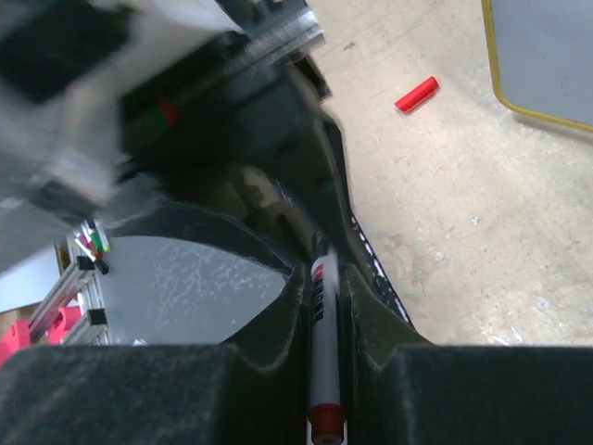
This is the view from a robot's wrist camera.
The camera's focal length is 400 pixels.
Which of the marker at (323, 352) or point (370, 158) is the shorter distance from the camera? The marker at (323, 352)
Which of the whiteboard at (562, 56) or point (337, 273) is the shorter distance from the camera? Point (337, 273)
Which of point (541, 311) or point (85, 37) is the shorter distance from the camera? Point (85, 37)
Which of point (478, 257) or point (311, 207) is the shorter distance from the camera? Point (311, 207)
Quick one: depth of point (207, 171)? 13.1 centimetres
